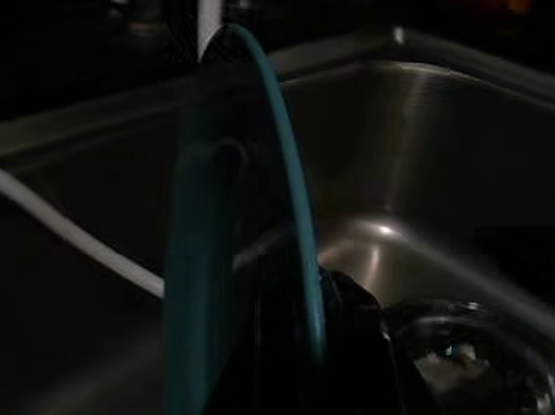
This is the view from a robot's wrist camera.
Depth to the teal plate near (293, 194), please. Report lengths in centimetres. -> The teal plate near (293, 194) sits about 9.7 cm away.
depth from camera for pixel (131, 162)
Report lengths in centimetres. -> I'd say 38.0 cm.
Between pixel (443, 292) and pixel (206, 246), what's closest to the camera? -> It's pixel (206, 246).
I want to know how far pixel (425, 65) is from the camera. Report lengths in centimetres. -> 53.4 cm, roughly.
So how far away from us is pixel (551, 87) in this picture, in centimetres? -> Pixel (551, 87) sits about 47.5 cm away.
